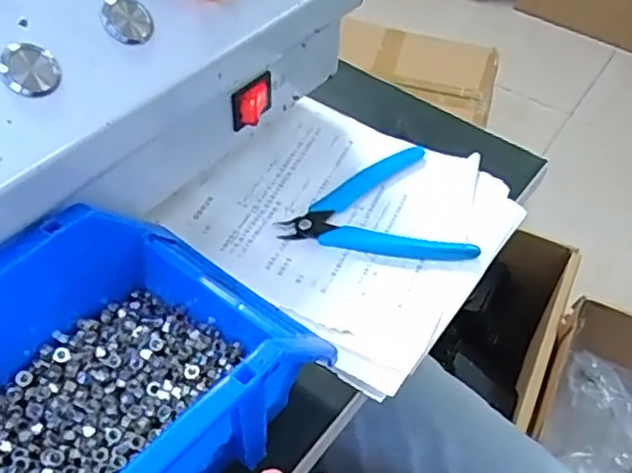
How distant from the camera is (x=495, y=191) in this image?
42.4cm

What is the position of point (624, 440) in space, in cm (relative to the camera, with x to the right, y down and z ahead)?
(43.8, 28.9, 88.7)

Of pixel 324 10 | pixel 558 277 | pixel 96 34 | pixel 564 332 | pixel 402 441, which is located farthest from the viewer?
pixel 558 277

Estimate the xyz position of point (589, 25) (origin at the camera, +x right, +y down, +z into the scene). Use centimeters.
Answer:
(93.9, -72.3, 223.3)

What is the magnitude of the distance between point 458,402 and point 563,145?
153.6 cm

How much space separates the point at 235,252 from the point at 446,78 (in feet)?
4.193

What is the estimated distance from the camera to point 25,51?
26.6 cm

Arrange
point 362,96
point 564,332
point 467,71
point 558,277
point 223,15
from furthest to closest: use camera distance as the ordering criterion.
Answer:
point 467,71 → point 558,277 → point 564,332 → point 362,96 → point 223,15

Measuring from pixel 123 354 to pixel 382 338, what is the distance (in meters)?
0.129

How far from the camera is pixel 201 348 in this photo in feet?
1.013

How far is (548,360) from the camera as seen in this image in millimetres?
920

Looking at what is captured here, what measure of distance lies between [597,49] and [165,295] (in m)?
2.241

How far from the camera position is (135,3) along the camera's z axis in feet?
0.972

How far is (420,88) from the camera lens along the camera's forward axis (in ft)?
4.334

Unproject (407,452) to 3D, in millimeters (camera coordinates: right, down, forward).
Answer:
(62, 146, 432)

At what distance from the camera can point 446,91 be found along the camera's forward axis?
1.312 m

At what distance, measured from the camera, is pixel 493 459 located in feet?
1.452

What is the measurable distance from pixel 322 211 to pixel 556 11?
6.993ft

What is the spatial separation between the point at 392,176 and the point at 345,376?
153mm

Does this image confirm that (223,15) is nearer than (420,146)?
Yes

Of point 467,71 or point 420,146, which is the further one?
point 467,71

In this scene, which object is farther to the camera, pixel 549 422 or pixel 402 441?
pixel 549 422

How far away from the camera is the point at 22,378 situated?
29.7 centimetres
